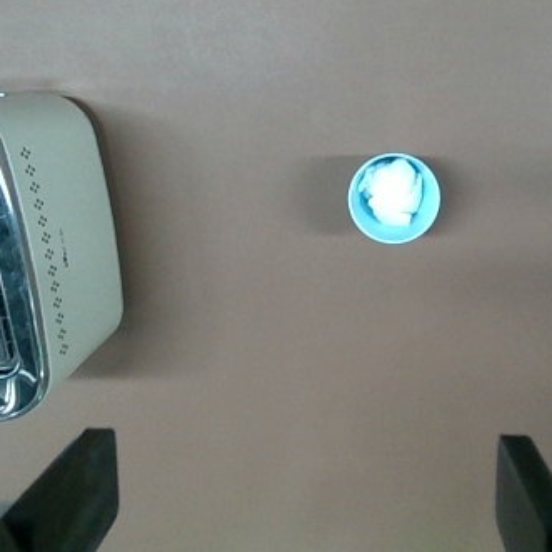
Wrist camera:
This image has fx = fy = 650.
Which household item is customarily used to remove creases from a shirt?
A clothes iron
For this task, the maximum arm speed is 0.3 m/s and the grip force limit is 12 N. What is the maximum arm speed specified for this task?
0.3 m/s
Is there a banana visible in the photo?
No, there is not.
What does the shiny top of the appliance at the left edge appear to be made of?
It appears to be made of polished metal.
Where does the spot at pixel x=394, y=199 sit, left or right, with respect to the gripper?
Right
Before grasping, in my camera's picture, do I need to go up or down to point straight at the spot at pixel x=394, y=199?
Up
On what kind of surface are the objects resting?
A plain, greyish-brown flat surface
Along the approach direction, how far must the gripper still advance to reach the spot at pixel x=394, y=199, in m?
0.430 meters
